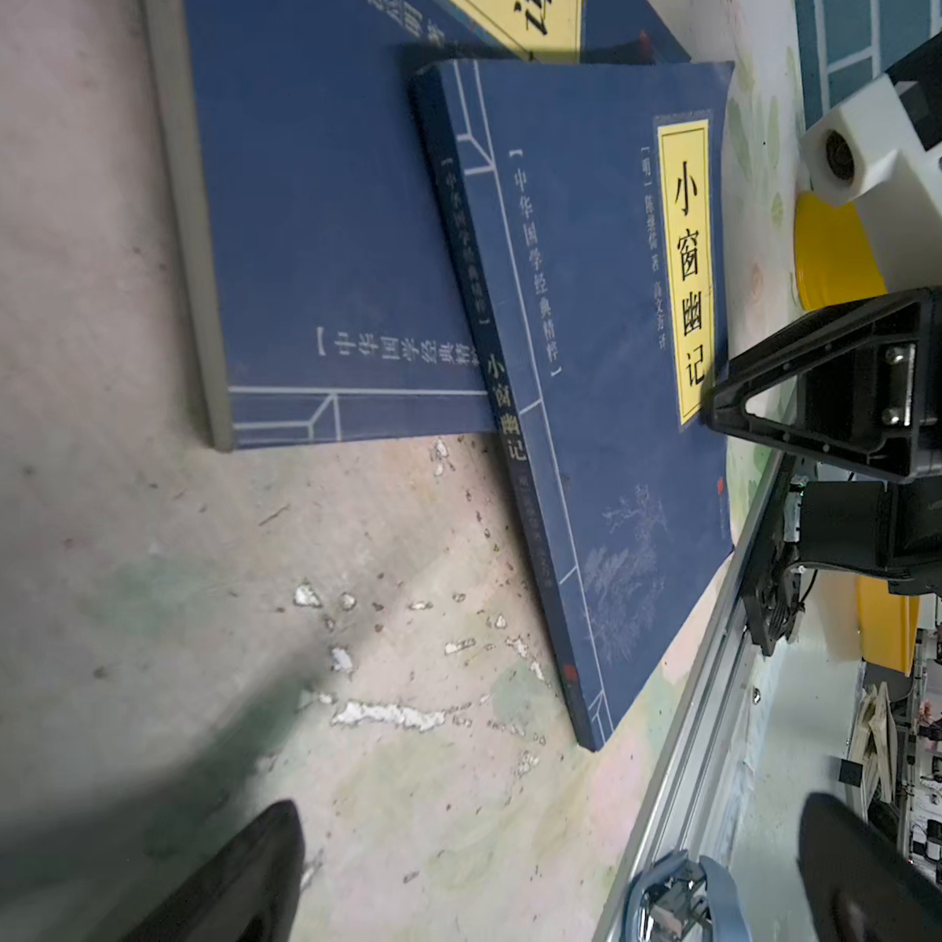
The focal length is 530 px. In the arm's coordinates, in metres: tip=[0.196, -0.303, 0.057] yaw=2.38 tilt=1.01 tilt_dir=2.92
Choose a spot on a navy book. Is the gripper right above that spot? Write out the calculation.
Navy book: at (577, 155)
Going straight down, the gripper lands at: (377, 751)
Error right in the image: about 0.044 m
Error up in the image: about 0.139 m
Image right, in the arm's axes = (cos(yaw), sin(yaw)) = (cos(2.38), sin(2.38)) = (-0.724, 0.690)
Image up, in the arm's axes = (-sin(yaw), cos(yaw)) = (-0.690, -0.724)
Move = error right * image right + error up * image up = 0.044 * (-0.724, 0.690) + 0.139 * (-0.690, -0.724) = (-0.128, -0.070) m
New position = tip + move = (0.196, -0.303) + (-0.128, -0.070) = (0.068, -0.373) m
Length of the move = sqrt((-0.128)^2 + (-0.070)^2) = 0.146 m
Lined up (within 0.02 m)? 0.146 >= 0.02, so no
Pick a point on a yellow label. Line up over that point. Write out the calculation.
Yellow label: at (681, 139)
Going straight down, the gripper lands at: (377, 751)
Error right in the image: about 0.103 m
Error up in the image: about 0.172 m
Image right, in the arm's axes = (cos(yaw), sin(yaw)) = (cos(2.38), sin(2.38)) = (-0.724, 0.690)
Image up, in the arm's axes = (-sin(yaw), cos(yaw)) = (-0.690, -0.724)
Move = error right * image right + error up * image up = 0.103 * (-0.724, 0.690) + 0.172 * (-0.690, -0.724) = (-0.193, -0.053) m
New position = tip + move = (0.196, -0.303) + (-0.193, -0.053) = (0.003, -0.356) m
Length of the move = sqrt((-0.193)^2 + (-0.053)^2) = 0.200 m
Lined up to begin with (within 0.02 m)? 0.200 >= 0.02, so no
